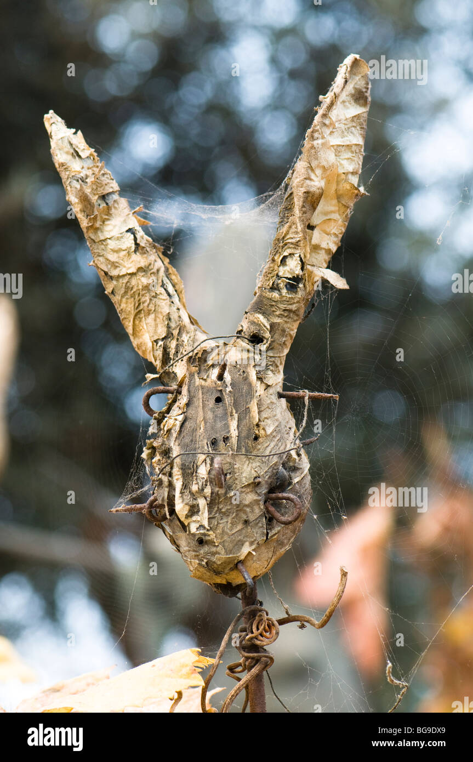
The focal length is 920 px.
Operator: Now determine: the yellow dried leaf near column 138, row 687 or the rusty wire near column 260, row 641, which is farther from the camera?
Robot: yellow dried leaf
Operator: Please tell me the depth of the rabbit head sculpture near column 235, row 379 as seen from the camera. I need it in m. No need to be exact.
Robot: 0.40
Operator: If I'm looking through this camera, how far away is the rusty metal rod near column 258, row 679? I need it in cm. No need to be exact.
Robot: 41
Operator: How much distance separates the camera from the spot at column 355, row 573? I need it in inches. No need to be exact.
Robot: 27
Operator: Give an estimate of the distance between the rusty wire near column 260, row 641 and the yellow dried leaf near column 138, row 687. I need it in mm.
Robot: 95
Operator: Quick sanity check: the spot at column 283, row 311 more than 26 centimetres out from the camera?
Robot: yes
